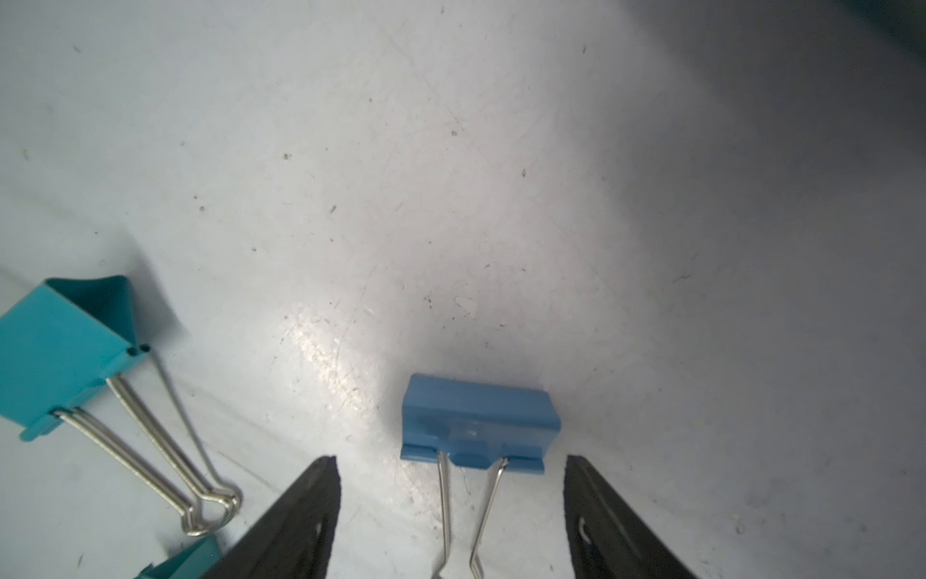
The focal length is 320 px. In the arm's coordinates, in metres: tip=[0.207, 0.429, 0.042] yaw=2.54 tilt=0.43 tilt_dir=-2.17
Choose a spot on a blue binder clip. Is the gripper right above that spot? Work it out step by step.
Blue binder clip: pixel (478, 424)
Spot straight below the gripper: (453, 448)
Offset right in the image ≈ 0.008 m
Offset up in the image ≈ 0.009 m
Image right, in the arm's axes = (cos(yaw), sin(yaw)) = (cos(2.54), sin(2.54)) = (-0.824, 0.566)
Image up, in the arm's axes = (-sin(yaw), cos(yaw)) = (-0.566, -0.824)
Move = offset right · image right + offset up · image up = 0.008 · (-0.824, 0.566) + 0.009 · (-0.566, -0.824) = (-0.012, -0.003) m
Target = tip + move = (0.207, 0.429) + (-0.012, -0.003) = (0.195, 0.426) m
Length of the move = √((-0.012)² + (-0.003)²) = 0.012 m
Lined up (within 0.02 m)? 0.012 < 0.02, so yes
